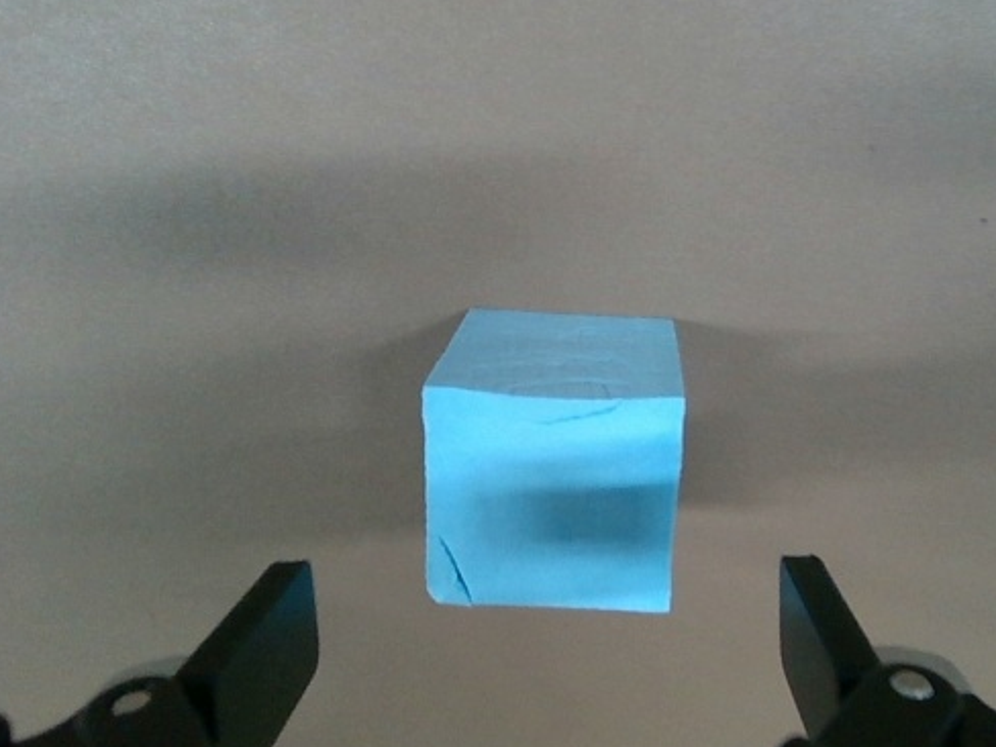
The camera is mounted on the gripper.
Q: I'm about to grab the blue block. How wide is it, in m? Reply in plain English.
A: I'd say 0.058m.
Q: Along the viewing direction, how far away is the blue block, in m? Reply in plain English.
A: 0.178m or so.
